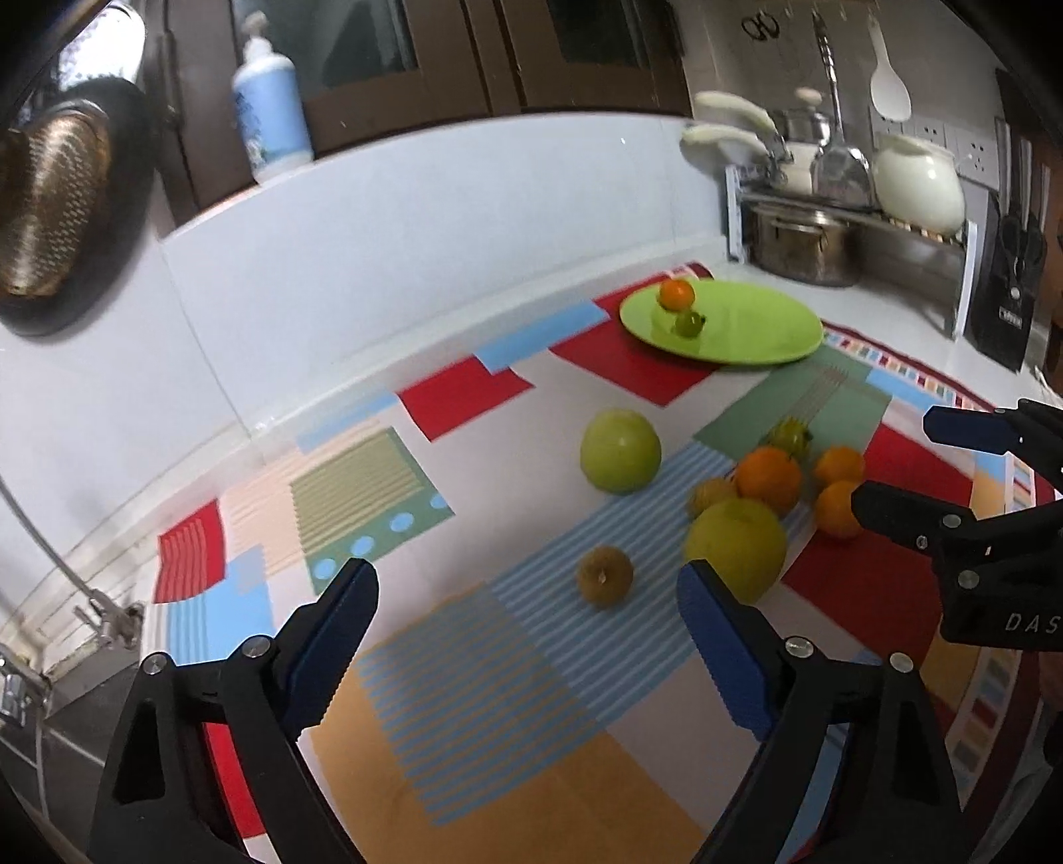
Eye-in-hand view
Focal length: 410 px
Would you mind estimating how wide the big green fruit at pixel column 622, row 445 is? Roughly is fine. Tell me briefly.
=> Maybe 5 cm.
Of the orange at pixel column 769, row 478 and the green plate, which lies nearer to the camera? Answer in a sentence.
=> The orange is the nearer one.
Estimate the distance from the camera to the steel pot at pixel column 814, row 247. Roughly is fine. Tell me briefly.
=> Approximately 42 cm.
